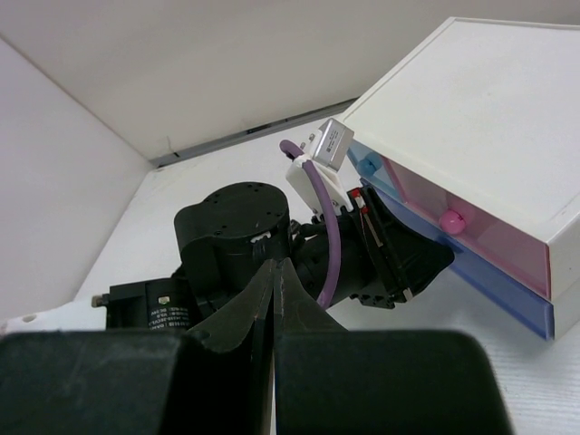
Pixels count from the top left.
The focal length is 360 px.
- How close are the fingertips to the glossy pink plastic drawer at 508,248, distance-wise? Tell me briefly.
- approx 174mm
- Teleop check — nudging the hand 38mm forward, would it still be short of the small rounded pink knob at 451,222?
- Yes
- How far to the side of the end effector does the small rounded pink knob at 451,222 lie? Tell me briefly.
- Approximately 127mm right.
